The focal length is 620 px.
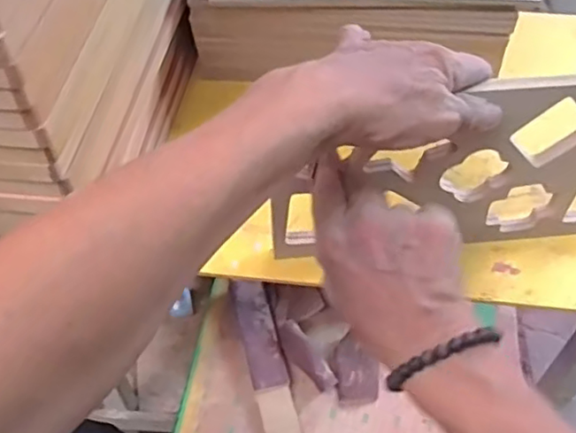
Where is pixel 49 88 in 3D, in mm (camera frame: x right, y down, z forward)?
(-129, -70, 338)

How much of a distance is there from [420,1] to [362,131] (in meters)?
0.293

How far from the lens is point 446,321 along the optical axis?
352mm

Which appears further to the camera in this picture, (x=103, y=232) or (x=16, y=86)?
(x=16, y=86)

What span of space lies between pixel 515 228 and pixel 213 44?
0.331 m

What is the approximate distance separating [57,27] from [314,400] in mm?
589

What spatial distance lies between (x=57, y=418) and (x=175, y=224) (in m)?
0.086

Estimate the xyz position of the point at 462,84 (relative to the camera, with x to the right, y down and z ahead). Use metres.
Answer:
(0.105, -0.080, 0.369)

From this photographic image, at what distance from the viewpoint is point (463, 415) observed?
0.331m

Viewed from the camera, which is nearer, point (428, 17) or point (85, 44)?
point (85, 44)

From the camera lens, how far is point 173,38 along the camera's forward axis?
1.858 feet

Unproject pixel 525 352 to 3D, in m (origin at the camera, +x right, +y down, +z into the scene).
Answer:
(0.409, 0.235, 1.058)

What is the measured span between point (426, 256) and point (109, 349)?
0.192 m

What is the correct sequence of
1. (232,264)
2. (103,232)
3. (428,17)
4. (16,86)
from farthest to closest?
1. (428,17)
2. (232,264)
3. (16,86)
4. (103,232)

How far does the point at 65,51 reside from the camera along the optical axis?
1.164 ft

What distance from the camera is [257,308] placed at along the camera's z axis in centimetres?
85.6

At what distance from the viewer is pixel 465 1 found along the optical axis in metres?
0.563

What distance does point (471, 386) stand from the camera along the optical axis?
1.086 feet

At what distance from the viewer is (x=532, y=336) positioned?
1.073 m

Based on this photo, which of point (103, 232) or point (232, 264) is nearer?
point (103, 232)

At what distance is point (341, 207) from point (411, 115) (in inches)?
3.16

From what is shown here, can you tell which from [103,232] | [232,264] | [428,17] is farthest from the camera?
[428,17]

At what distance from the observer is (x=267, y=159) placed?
0.286 metres
